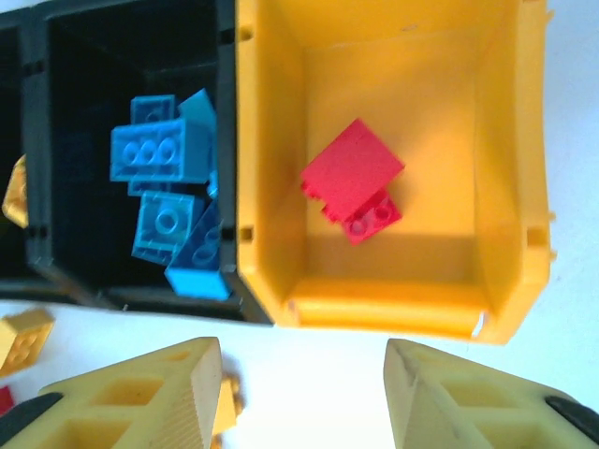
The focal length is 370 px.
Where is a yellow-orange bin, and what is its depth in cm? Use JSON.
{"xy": [442, 75], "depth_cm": 20.7}
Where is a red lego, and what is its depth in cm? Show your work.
Pixel: (379, 212)
Opposite edges: (344, 231), (393, 203)
Size in the image = √((393 - 344)² + (231 - 203)²) = 56 px
Physical size ≈ 3.1 cm
Distance = focal length · physical size / size in the image = 370 · 3.1 / 56 = 20.5 cm
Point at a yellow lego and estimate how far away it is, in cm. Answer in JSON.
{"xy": [23, 331], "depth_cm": 27.8}
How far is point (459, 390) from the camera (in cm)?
7.2
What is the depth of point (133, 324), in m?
0.279
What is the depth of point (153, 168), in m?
0.212
